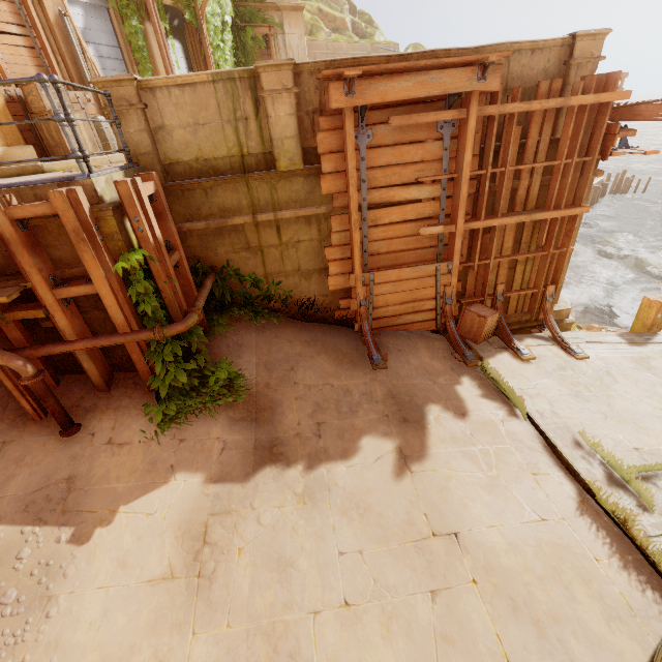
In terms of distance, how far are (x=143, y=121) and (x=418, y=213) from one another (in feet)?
16.0

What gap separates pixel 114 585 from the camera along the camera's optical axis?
333 centimetres

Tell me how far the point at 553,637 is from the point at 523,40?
7.94 m

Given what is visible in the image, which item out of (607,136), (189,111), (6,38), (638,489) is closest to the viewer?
(638,489)

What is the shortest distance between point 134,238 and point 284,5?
15036 mm

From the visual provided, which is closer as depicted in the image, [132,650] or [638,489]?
[132,650]

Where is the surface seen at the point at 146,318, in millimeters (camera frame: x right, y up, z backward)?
(-2610, 183, -4680)

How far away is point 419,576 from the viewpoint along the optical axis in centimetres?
344

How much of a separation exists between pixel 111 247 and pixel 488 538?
227 inches

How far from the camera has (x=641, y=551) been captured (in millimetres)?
3660

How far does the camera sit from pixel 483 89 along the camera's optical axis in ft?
16.7

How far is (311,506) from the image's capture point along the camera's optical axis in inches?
160

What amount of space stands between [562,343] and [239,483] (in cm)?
716

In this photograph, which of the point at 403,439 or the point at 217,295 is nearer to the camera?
the point at 403,439

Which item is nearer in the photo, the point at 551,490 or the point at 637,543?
the point at 637,543

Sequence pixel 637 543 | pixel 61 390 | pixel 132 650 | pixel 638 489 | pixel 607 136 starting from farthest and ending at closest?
pixel 607 136 → pixel 61 390 → pixel 638 489 → pixel 637 543 → pixel 132 650

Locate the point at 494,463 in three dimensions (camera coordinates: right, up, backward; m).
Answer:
(2.25, -1.83, -4.55)

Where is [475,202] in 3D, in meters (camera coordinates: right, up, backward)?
(2.87, 2.56, -6.58)

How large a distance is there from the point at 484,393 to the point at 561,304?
13.6 feet

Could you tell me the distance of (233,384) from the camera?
5383 mm

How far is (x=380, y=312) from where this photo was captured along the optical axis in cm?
708

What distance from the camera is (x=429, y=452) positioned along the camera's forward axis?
4625 mm

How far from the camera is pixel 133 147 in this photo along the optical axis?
17.5 feet
